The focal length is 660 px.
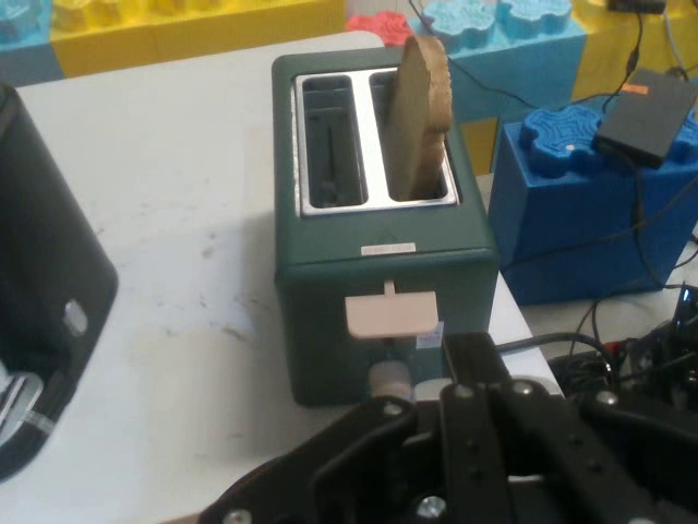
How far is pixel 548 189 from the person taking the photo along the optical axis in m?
0.982

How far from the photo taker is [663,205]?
102.0 centimetres

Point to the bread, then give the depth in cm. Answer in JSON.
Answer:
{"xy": [420, 115], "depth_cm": 39.8}

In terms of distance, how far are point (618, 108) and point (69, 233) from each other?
2.652 feet

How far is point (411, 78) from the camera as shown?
42.0 cm

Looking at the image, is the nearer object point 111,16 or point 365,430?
point 365,430

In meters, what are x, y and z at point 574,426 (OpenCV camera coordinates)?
(0.041, 0.031, 0.123)

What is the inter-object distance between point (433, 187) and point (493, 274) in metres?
0.074

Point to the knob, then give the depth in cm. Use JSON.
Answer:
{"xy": [392, 381], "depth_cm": 42.1}

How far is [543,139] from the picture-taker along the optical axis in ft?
3.208

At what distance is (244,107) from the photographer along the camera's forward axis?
707mm

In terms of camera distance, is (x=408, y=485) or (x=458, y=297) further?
(x=458, y=297)

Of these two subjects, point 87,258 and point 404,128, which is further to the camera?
point 87,258

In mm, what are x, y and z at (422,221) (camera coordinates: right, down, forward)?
(41, -23, 373)

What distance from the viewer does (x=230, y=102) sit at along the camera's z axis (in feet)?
2.340

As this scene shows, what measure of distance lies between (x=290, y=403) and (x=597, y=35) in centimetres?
103.3

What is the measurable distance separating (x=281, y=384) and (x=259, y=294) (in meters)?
0.089

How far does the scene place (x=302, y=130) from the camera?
1.403 feet

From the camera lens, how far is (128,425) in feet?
1.536

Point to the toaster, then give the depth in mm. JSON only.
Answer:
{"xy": [376, 266], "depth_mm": 355}
